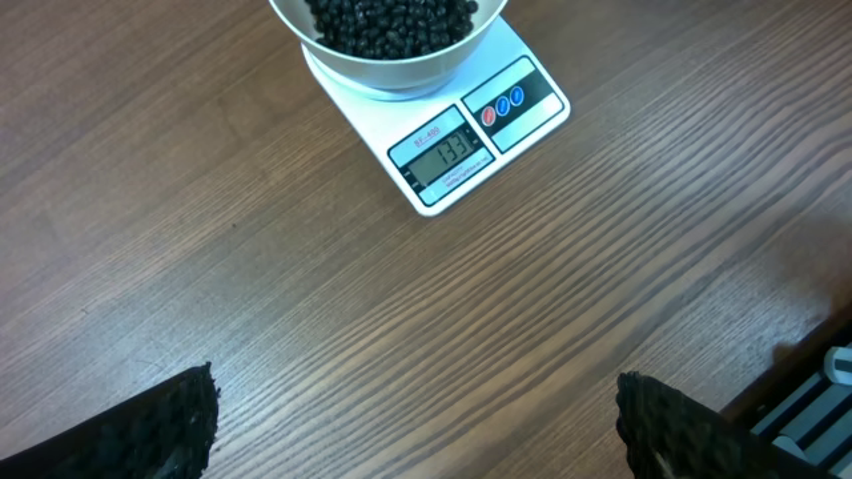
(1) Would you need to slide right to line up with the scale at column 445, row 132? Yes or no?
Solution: Yes.
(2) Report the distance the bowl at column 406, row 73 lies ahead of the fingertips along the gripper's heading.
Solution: Around 22.2 cm.
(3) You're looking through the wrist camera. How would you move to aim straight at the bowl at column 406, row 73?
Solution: Left: 1.3 cm, up: 4.7 cm.
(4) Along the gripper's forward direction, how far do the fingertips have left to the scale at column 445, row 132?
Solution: Around 26.7 cm.
